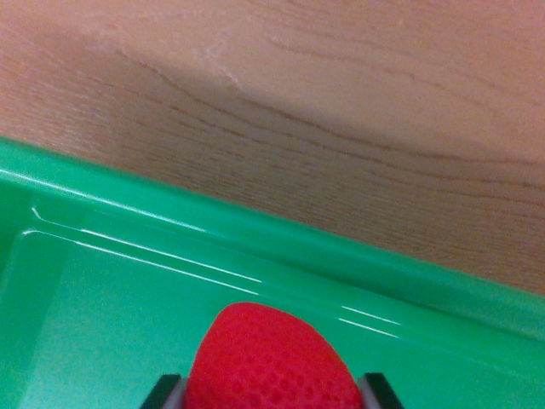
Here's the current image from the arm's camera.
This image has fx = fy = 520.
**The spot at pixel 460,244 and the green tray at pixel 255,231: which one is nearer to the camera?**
The green tray at pixel 255,231.

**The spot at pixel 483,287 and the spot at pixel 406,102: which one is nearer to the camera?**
The spot at pixel 483,287.

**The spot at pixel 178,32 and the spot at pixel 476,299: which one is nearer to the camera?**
The spot at pixel 476,299.

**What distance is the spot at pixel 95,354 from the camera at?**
About 274 mm.

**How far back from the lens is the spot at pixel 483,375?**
About 271 mm.

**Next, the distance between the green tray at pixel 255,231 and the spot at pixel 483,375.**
About 183 mm.

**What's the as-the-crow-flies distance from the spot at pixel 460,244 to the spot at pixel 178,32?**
About 192 mm.

